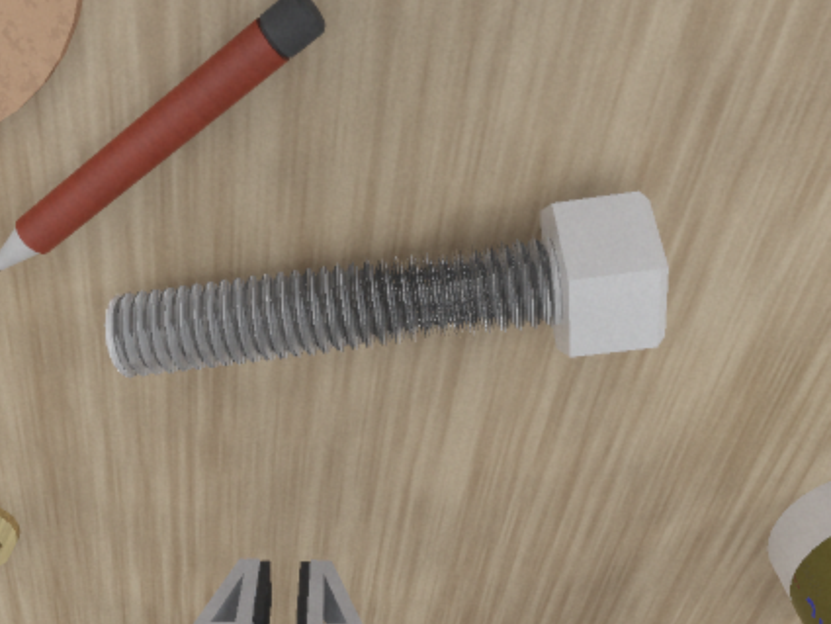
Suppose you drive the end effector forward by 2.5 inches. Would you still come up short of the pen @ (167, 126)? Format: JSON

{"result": false}

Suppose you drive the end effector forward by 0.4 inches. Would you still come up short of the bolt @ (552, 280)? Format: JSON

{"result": true}

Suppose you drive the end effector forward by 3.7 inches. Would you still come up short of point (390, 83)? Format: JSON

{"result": false}

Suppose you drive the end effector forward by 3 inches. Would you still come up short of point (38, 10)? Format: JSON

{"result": false}

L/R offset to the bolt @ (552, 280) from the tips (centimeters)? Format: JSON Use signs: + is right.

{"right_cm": 5}

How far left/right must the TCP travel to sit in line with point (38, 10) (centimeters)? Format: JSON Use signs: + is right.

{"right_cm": -5}

